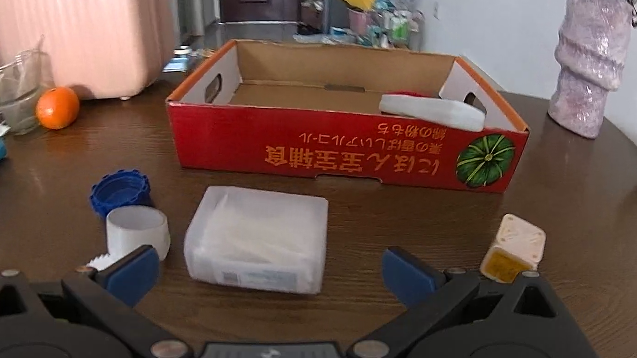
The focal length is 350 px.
**Question:** Quick check: is the translucent plastic box at pixel (246, 237) less than 20 cm wide?
**Answer:** Yes.

**Question:** What displacement of the translucent plastic box at pixel (246, 237), in camera-frame left/right, up/down and forward/back, would make it coincide with the red box at pixel (338, 131)? Round it.
**Answer:** 7 cm right, 7 cm up, 7 cm forward.

